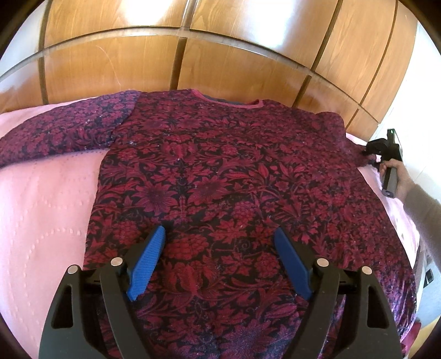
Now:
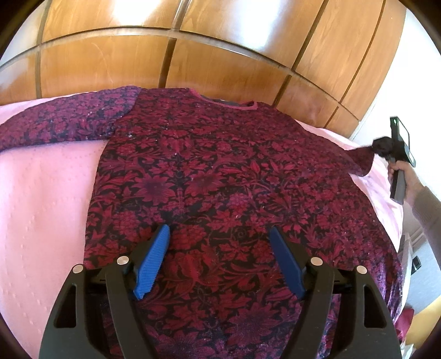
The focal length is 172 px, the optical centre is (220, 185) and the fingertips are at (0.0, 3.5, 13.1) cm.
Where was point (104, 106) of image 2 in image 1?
[102, 112]
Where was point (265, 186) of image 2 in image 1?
[273, 192]
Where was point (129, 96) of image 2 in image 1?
[128, 100]
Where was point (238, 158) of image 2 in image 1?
[244, 162]
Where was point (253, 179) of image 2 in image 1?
[261, 184]
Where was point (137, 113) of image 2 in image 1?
[136, 118]
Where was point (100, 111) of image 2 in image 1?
[98, 118]
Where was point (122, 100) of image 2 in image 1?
[120, 105]
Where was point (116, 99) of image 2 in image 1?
[115, 104]
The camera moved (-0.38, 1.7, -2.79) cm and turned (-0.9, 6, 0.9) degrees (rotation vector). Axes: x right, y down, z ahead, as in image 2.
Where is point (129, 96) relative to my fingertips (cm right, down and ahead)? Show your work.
Same point in image 1: (128, 100)
Lens distortion: too large to triangulate
Estimated depth ≈ 21.6 cm
Right of the camera ≈ -14.4 cm
Down from the camera ≈ -14.1 cm
Offset = (right, down, depth) − fingertips = (-14.4, -14.1, 21.6) − (0.0, 3.5, 13.1) = (-14.4, -17.6, 8.5) cm
Between the fingers? no
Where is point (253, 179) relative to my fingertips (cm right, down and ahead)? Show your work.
Same point in image 1: (261, 184)
Lens distortion: too large to triangulate
Estimated depth ≈ 16.7 cm
Right of the camera = (x − centre x) × depth ÷ focal length = (253 − 220) × 16.7 ÷ 172 = 3.2 cm
Down from the camera = (y − centre y) × depth ÷ focal length = (179 − 185) × 16.7 ÷ 172 = -0.6 cm
Offset = (right, down, depth) − fingertips = (3.2, -0.6, 16.7) − (0.0, 3.5, 13.1) = (3.2, -4.1, 3.6) cm
Between the fingers? no
